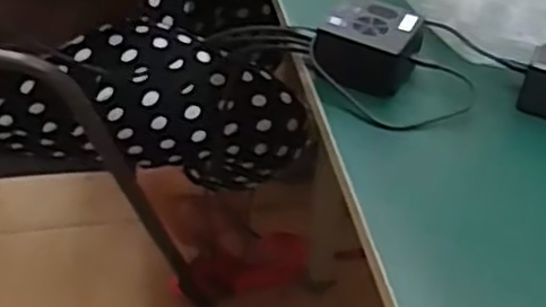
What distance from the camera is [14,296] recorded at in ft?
4.706

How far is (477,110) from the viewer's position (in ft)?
2.192

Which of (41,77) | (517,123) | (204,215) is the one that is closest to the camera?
(517,123)

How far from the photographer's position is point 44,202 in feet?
5.084

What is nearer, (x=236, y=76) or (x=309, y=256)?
(x=236, y=76)

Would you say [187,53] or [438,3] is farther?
[187,53]

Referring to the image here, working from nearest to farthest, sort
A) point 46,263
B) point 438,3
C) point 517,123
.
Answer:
1. point 517,123
2. point 438,3
3. point 46,263

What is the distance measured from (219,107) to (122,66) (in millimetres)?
137

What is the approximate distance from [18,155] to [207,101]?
28.0 cm

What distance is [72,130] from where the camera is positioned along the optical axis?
104.8 centimetres

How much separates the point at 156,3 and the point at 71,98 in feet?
0.935

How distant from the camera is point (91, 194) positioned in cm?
158.3

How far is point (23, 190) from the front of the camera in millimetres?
1549

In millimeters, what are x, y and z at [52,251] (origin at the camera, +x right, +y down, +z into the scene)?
(-421, 188, 1518)

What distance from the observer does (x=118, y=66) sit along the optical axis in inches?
40.61

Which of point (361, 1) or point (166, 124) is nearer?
point (361, 1)

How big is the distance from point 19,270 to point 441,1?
1.038 meters

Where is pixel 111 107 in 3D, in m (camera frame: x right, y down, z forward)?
(-0.210, -0.060, 1.031)

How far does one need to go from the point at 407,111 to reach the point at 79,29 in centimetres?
53.9

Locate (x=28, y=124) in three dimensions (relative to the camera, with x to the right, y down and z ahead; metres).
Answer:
(-0.324, -0.038, 1.060)

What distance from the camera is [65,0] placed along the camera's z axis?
3.161 ft

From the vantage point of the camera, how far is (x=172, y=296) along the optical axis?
4.587ft

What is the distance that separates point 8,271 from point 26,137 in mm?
486
